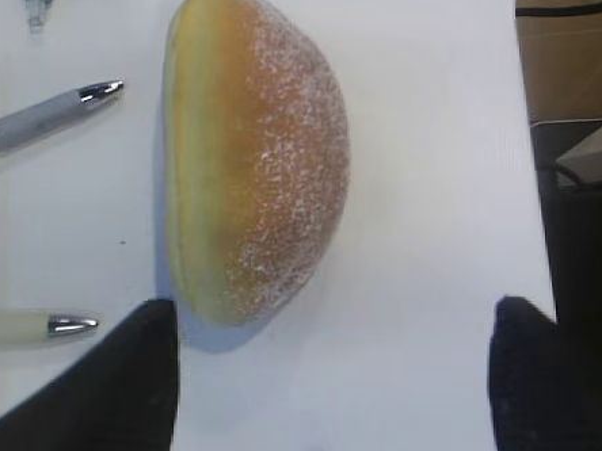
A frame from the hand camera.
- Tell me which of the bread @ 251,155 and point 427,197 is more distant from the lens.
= point 427,197
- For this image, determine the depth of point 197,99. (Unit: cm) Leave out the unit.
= 21
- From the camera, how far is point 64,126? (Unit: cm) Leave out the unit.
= 27
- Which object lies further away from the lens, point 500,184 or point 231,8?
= point 500,184
